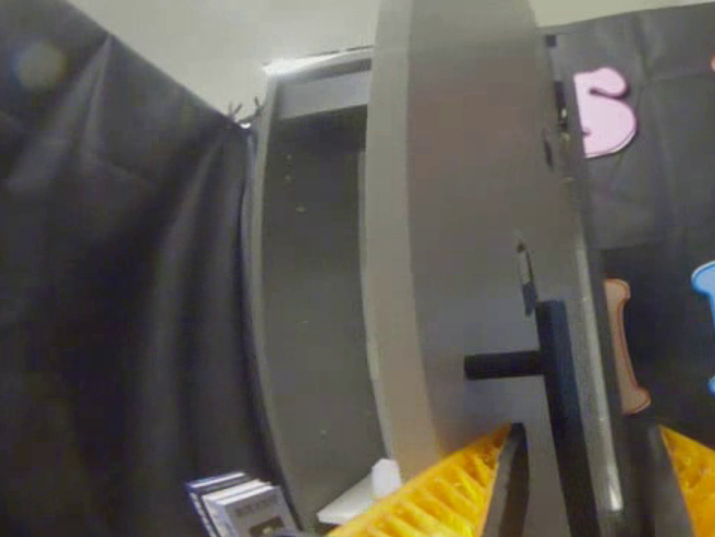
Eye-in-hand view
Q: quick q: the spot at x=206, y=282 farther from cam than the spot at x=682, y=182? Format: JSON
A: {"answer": true}
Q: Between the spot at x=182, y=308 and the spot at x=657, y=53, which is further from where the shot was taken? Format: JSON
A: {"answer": "spot at x=182, y=308"}
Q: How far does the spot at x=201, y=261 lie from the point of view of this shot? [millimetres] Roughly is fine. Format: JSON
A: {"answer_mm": 1145}
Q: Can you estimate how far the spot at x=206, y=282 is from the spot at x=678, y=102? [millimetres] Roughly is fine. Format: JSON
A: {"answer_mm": 1124}
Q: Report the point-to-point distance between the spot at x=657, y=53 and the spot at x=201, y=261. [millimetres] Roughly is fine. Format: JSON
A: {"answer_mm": 1141}
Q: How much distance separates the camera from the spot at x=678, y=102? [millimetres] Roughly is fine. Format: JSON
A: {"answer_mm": 741}
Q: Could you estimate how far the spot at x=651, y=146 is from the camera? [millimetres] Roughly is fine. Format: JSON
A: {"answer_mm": 778}
